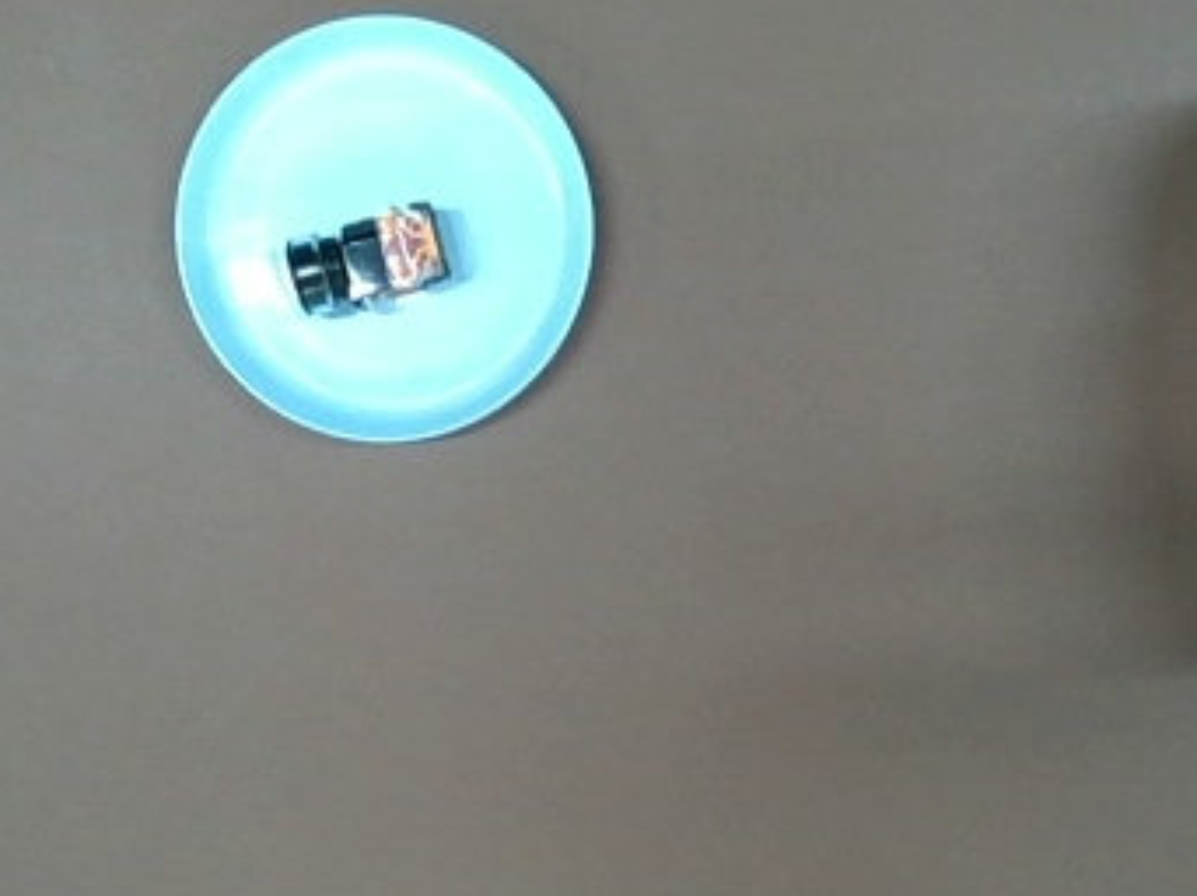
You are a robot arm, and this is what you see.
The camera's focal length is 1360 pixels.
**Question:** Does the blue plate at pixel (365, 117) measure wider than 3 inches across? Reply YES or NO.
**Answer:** YES.

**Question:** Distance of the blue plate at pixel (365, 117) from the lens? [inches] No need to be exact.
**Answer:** Around 24 inches.

